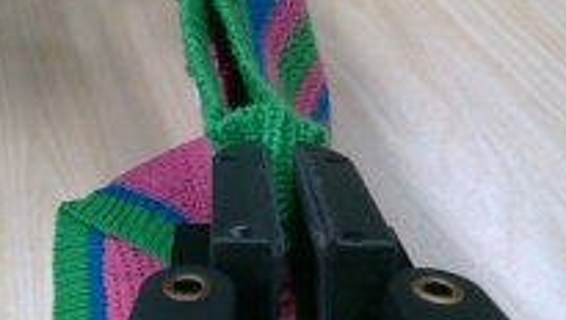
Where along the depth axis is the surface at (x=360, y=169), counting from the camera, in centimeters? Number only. 26.8
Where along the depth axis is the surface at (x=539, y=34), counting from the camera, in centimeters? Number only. 29.5
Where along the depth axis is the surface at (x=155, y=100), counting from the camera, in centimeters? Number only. 31.2
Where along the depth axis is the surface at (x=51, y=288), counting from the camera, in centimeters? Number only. 25.8
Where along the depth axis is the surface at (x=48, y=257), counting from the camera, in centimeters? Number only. 26.6
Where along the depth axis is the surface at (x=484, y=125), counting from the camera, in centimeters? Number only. 27.1
